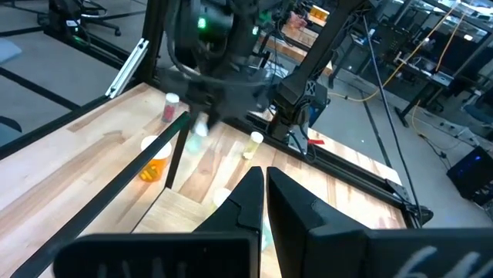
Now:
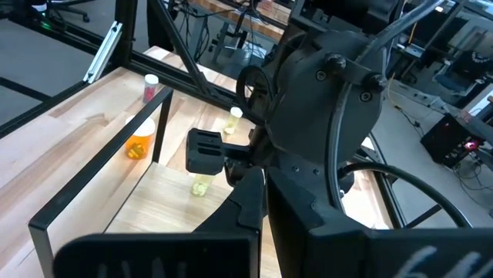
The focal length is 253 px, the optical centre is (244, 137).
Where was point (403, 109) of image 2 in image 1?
[428, 138]
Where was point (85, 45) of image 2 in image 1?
[111, 59]
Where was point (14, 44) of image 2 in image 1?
[50, 54]
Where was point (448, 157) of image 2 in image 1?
[479, 193]
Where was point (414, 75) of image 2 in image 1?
[441, 103]
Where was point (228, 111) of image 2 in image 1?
[248, 135]
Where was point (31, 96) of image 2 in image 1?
[62, 105]
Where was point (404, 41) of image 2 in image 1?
[431, 68]
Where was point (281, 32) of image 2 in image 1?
[304, 53]
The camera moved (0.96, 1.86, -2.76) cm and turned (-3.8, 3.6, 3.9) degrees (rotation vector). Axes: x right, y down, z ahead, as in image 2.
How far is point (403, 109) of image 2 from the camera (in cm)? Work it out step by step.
Same point in image 1: (428, 138)
Lens distortion: small
Without the rotation = (428, 138) rotated by (3.8, -3.6, -3.9) degrees = (404, 110)
Shift in x = 404 - 403 = 1 px, too small to triangulate
Estimated depth ≈ 376.4 cm
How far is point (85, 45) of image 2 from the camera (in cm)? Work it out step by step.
Same point in image 1: (111, 59)
Lens distortion: small
Without the rotation = (111, 59) rotated by (3.8, -3.6, -3.9) degrees = (81, 47)
Shift in x = 81 - 85 = -4 px, too small to triangulate
Estimated depth ≈ 61.3 cm
